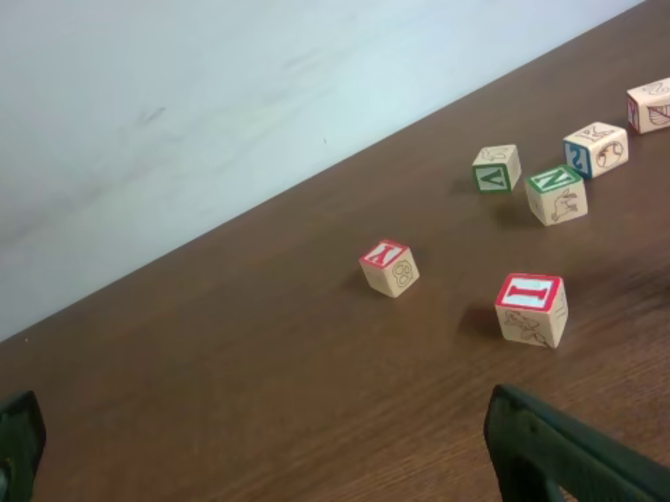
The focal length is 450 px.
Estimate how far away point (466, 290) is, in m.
0.334
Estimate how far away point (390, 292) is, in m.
0.362
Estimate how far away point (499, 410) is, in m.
0.090
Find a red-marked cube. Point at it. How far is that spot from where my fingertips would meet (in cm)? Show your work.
Where the fingertips would meet: at (264, 413), depth ≈ 9.5 cm
Red-marked cube: at (532, 301), depth ≈ 26.2 cm
Forward = object depth - fingertip depth = 26.2 - 9.5 = 16.7 cm
Right of the fingertips ≈ 15.4 cm
Down from the fingertips ≈ -0.5 cm
Distance = √(forward² + right² + down²) = √(16.7² + 15.4² + (-0.5)²) = 22.7 cm
